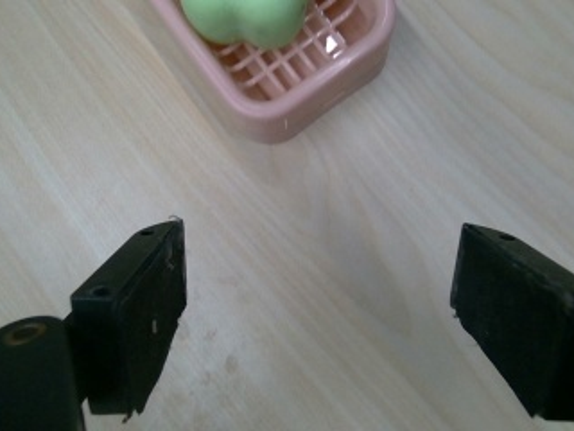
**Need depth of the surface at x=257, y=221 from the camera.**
About 0.190 m

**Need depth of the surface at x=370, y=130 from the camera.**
About 0.191 m

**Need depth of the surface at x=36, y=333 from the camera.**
About 0.063 m

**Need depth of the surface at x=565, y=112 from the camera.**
About 0.187 m

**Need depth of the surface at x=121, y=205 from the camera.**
About 0.195 m

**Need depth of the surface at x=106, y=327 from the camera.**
About 0.064 m

